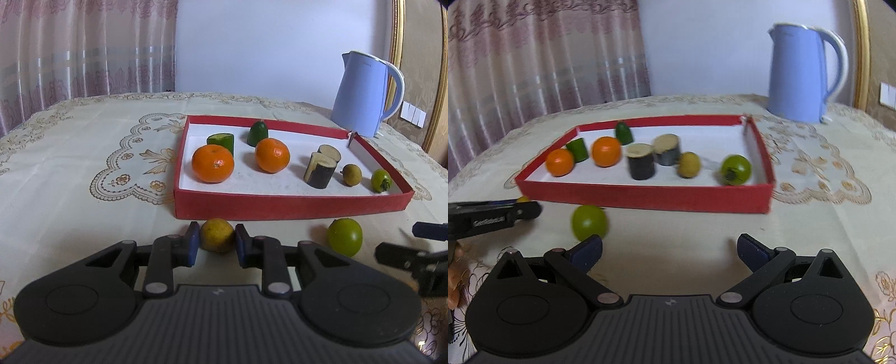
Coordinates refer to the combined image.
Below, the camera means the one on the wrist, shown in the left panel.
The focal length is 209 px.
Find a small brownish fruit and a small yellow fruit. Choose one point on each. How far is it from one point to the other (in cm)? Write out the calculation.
Small brownish fruit: at (352, 175), depth ~ 23.5 cm
Small yellow fruit: at (217, 236), depth ~ 13.9 cm
Difference in the image plane ~ 18.2 cm
Depth difference = 23.5 - 13.9 = 9.6 cm
Distance = sqrt(difference in the image plane**2 + depth difference**2) = sqrt(18.2**2 + 9.6**2) = 20.6 cm
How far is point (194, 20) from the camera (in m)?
0.971
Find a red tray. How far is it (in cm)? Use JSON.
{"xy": [294, 208], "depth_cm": 17.7}
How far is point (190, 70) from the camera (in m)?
1.152
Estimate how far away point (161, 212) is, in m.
0.183
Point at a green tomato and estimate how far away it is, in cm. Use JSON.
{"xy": [381, 180], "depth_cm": 22.5}
